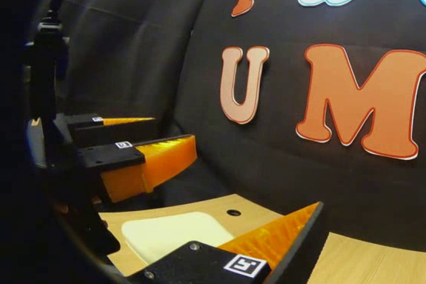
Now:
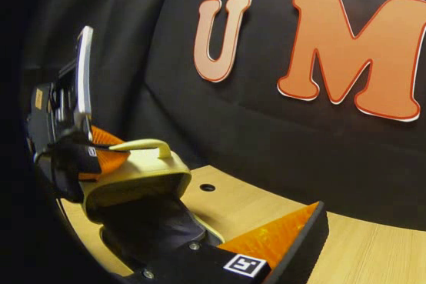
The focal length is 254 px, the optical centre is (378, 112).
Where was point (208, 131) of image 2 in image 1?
[235, 165]
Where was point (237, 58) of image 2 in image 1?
[260, 103]
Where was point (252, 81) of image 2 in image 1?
[274, 125]
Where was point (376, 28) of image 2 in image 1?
[377, 79]
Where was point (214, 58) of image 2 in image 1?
[239, 102]
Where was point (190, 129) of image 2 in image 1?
[218, 163]
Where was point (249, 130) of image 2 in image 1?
[273, 166]
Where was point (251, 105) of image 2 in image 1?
[273, 144]
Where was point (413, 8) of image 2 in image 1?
[408, 60]
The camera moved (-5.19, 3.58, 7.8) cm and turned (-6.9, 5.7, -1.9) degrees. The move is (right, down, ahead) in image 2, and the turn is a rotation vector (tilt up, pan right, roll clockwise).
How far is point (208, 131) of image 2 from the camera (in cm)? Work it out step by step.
In image 1: (235, 165)
Lens distortion: too large to triangulate
Depth ≈ 66.0 cm
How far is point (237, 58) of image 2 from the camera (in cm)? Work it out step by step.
In image 1: (260, 103)
Lens distortion: too large to triangulate
Depth ≈ 60.1 cm
